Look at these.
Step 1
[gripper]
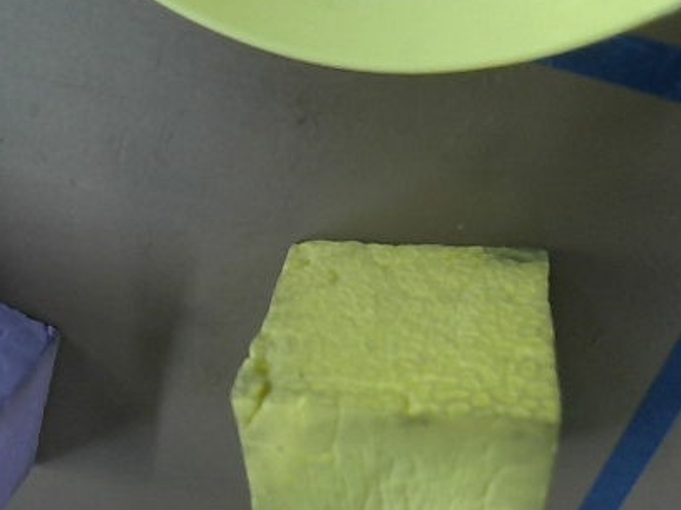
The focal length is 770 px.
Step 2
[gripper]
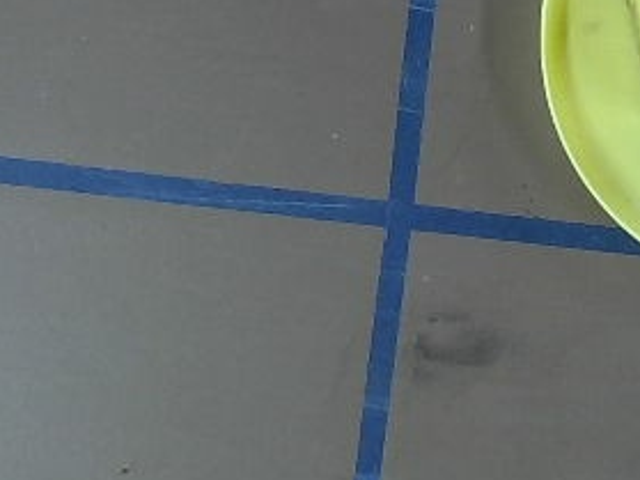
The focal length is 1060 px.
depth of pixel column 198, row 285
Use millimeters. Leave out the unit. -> 404
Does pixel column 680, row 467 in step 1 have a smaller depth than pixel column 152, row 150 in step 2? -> Yes.
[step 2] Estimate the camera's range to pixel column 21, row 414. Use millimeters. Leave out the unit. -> 411
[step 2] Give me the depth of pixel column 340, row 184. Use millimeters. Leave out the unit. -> 398
